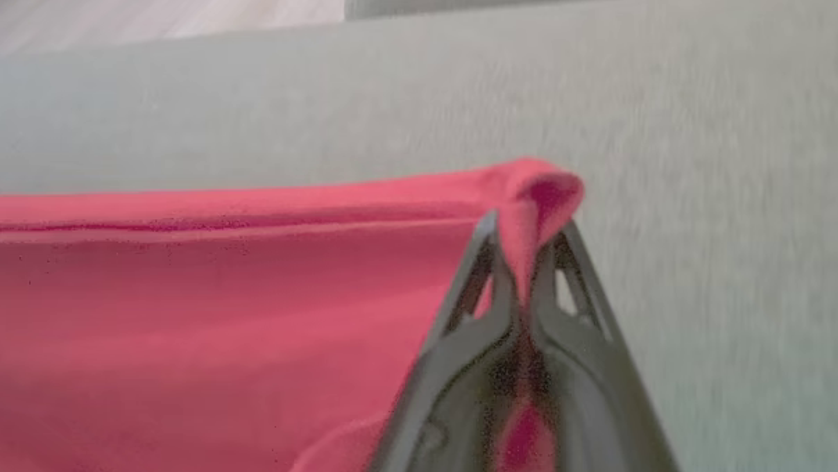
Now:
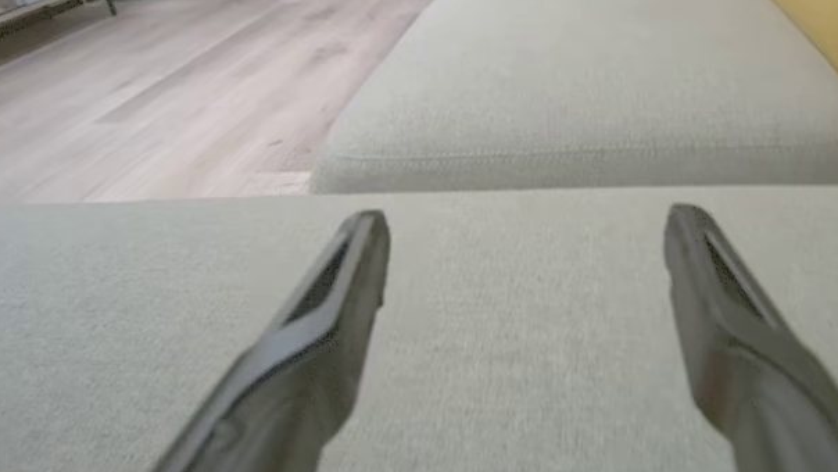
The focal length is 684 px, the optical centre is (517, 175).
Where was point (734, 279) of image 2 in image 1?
on the gripper
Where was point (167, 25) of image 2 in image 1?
out of view
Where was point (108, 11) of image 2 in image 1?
out of view
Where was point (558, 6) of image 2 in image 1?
out of view
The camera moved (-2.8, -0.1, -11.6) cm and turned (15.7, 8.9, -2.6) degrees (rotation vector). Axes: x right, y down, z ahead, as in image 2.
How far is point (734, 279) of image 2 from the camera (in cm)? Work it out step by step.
Same point in image 1: it moves with the camera, so can't triangulate
Depth by eye ~ 9.3 cm
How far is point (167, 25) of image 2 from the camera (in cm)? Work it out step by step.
Same point in image 1: out of view, so can't triangulate
Depth by eye ~ 261.9 cm
